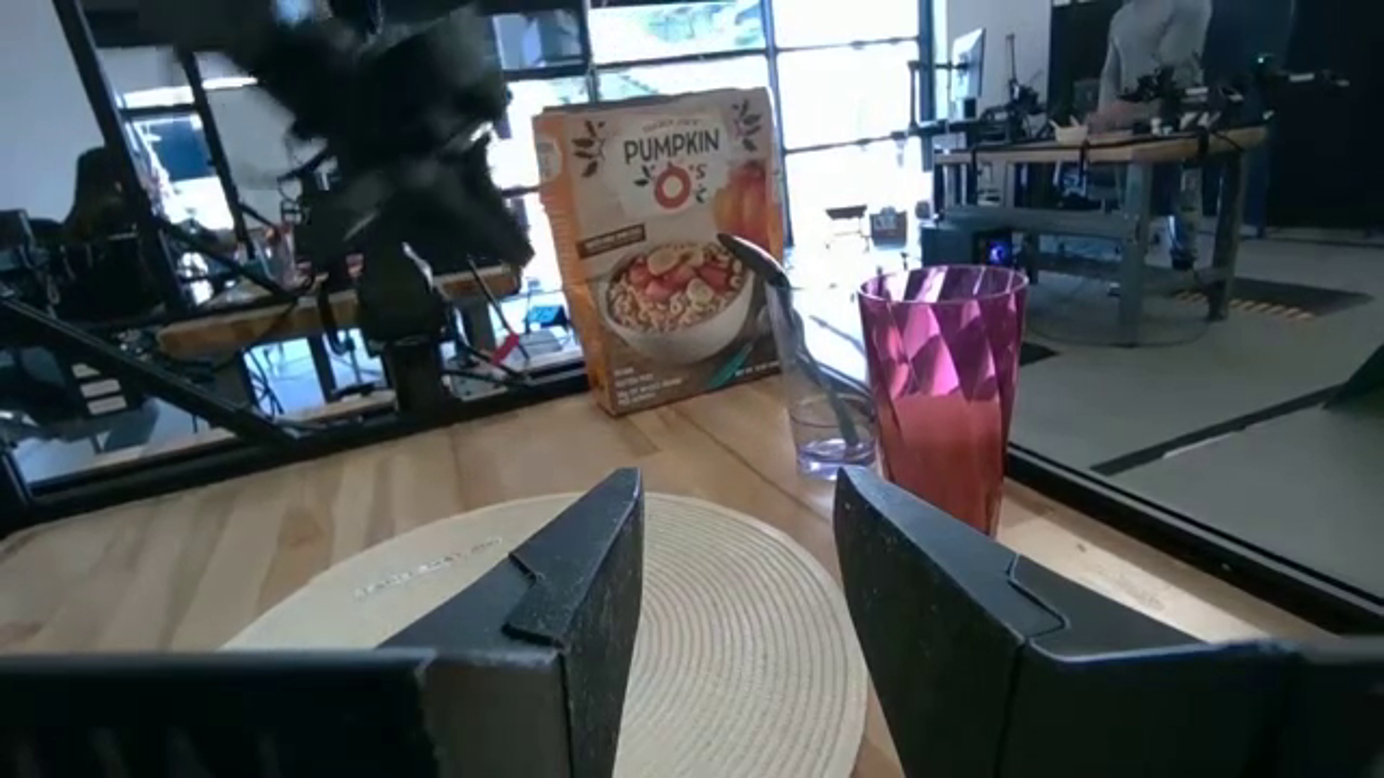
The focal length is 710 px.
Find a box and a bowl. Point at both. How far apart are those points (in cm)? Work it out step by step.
Box: pixel (656, 163), depth ≈ 64.6 cm
Bowl: pixel (680, 346), depth ≈ 71.1 cm
Difference in the image plane ≈ 16.6 cm
Depth difference = 71.1 − 64.6 = 6.5 cm
Total distance = √(difference in the image plane² + depth difference²) = √(16.6² + 6.5²) = 17.8 cm
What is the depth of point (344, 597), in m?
0.45
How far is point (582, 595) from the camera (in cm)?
6.6
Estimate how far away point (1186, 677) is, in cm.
4.6
